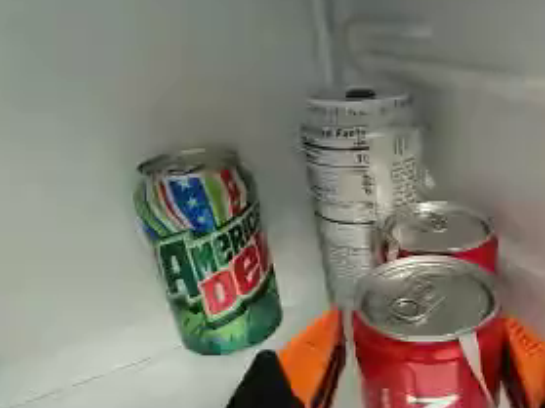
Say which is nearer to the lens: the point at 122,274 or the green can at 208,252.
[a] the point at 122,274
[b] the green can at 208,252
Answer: b
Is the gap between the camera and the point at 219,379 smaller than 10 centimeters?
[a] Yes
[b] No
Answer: b
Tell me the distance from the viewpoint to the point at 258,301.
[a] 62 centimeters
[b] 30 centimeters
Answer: b
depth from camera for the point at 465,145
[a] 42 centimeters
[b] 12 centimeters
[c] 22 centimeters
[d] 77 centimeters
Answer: c
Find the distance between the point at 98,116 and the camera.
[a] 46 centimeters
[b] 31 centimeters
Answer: b
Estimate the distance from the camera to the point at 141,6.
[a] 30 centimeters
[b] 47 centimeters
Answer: a
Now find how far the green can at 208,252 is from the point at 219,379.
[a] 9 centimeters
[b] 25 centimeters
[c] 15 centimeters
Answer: a
